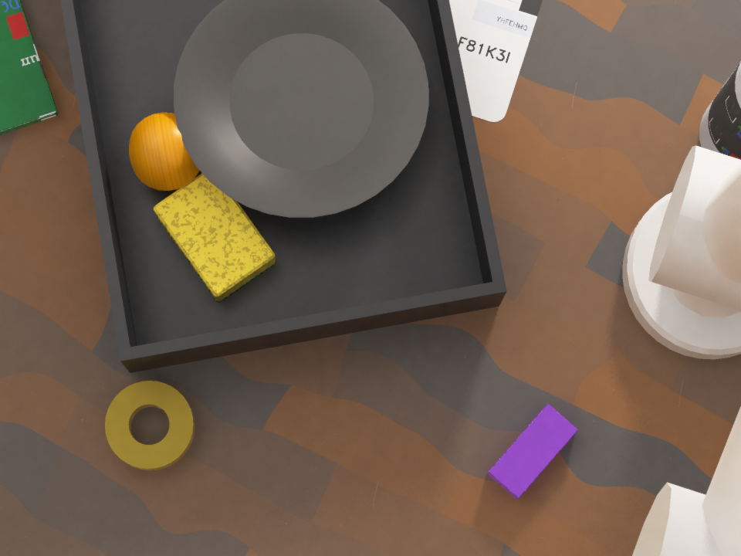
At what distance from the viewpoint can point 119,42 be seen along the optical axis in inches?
64.82

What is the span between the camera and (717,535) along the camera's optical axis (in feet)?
3.281

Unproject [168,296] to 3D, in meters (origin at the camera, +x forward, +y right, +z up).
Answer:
(1.612, -0.162, -0.015)

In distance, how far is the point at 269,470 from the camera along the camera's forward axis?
1593 millimetres

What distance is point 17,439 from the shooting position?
159.4 centimetres

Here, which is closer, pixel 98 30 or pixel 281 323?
pixel 281 323

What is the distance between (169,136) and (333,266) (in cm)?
17.0

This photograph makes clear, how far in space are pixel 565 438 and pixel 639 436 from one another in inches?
2.57

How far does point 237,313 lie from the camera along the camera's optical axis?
1610mm

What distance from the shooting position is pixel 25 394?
160.0 cm

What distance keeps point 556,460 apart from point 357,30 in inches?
14.85

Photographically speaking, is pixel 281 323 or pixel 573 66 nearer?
pixel 281 323

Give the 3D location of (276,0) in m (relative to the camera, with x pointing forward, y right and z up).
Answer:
(1.607, -0.075, 0.222)

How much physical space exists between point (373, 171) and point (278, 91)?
103 mm

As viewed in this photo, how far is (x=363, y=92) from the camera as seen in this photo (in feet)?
5.250

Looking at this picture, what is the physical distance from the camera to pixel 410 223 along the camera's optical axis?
1625mm
